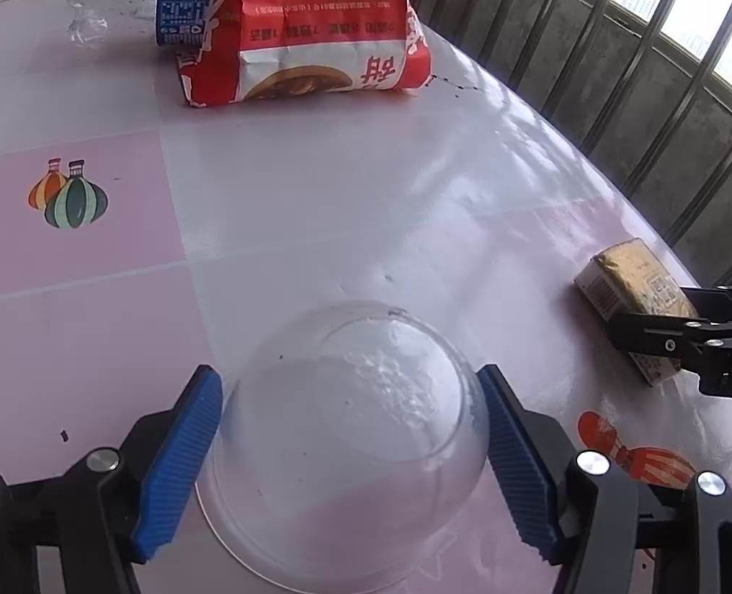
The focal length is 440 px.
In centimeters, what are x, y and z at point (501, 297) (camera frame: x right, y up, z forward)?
(6.3, -0.1, 19.9)

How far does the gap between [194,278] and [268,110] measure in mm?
136

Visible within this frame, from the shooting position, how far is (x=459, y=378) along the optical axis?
11.3cm

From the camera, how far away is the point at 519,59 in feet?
3.330

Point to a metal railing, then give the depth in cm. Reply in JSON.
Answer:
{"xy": [666, 19], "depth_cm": 61.2}

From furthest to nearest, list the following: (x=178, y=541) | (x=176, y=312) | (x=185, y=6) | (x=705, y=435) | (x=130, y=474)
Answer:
(x=185, y=6)
(x=705, y=435)
(x=176, y=312)
(x=178, y=541)
(x=130, y=474)

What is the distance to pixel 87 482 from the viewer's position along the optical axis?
2.54 inches

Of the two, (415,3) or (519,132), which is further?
(415,3)

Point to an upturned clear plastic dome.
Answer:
[341,472]

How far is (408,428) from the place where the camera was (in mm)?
102

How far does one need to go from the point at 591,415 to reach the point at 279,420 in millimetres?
139

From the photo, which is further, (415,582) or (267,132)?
(267,132)

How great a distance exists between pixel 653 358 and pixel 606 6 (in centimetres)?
96.9

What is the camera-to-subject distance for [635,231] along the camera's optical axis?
27.9 cm

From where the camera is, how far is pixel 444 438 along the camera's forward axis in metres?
0.104

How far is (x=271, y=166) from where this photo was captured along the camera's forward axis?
21.4 cm

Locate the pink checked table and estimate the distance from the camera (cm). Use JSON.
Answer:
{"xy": [305, 199], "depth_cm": 20.5}

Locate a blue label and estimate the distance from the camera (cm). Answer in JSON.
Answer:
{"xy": [182, 7], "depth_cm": 22.8}

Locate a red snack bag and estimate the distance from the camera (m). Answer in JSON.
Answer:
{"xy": [305, 33], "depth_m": 0.222}

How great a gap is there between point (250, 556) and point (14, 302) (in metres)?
0.123

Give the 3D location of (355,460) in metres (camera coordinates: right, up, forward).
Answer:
(-0.002, -0.038, 0.097)

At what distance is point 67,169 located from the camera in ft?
0.570
